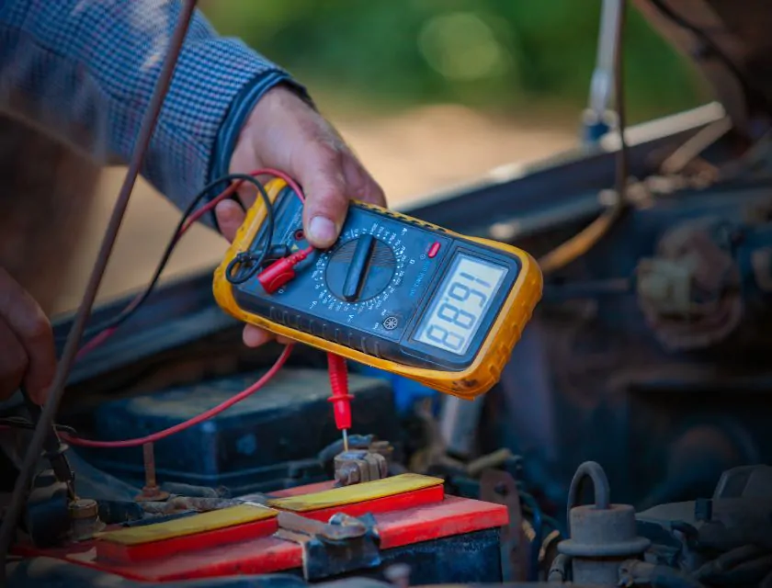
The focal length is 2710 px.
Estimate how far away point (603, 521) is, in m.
1.584
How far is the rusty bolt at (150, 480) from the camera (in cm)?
173.0
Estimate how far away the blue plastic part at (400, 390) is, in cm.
198.6
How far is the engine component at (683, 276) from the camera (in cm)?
207.5
